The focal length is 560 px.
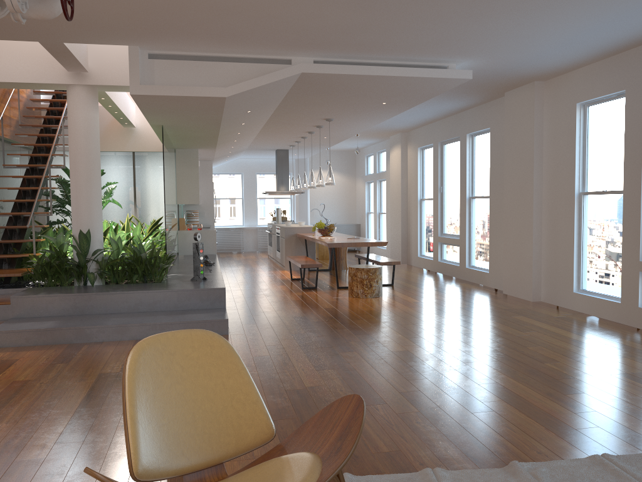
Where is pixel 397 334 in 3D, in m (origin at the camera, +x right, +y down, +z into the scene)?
(0.73, 0.88, 5.28)

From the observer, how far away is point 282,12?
4278mm

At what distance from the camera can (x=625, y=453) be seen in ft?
8.89

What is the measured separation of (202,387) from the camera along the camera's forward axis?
2.12m

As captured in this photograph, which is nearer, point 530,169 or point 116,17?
point 116,17

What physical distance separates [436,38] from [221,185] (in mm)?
10902

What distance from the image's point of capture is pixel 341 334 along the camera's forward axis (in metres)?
5.28

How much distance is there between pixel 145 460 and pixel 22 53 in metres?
5.56

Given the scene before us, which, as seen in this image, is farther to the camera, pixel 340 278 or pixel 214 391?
pixel 340 278

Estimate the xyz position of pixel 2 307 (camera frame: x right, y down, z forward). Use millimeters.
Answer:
(-3130, 651, 5470)

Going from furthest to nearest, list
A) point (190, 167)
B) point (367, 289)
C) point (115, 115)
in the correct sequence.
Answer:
1. point (190, 167)
2. point (115, 115)
3. point (367, 289)

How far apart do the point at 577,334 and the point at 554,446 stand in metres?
2.69

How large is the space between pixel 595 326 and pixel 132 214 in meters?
8.07

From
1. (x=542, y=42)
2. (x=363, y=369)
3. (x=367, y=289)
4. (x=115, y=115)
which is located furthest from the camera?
(x=115, y=115)

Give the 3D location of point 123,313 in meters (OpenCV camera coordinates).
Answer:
(-2.01, 0.74, 5.67)

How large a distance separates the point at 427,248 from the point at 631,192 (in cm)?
538

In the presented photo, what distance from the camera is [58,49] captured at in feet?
17.1

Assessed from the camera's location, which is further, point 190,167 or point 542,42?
point 190,167

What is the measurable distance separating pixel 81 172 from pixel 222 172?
29.5ft

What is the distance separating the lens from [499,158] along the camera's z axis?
786 centimetres

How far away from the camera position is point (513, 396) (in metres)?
3.52

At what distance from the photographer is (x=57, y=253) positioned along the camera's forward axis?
6.25 metres

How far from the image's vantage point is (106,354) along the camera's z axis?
4.65 meters
